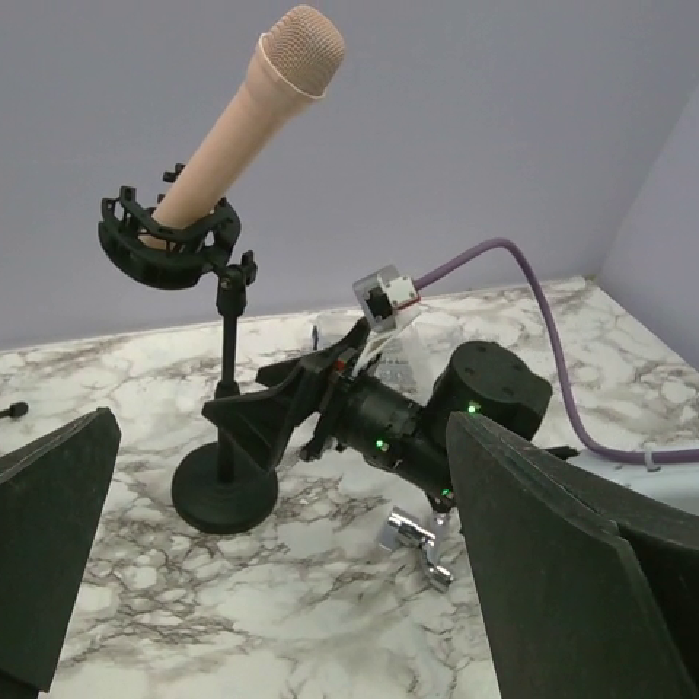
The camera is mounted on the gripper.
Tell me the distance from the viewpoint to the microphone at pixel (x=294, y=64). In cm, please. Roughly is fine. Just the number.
32
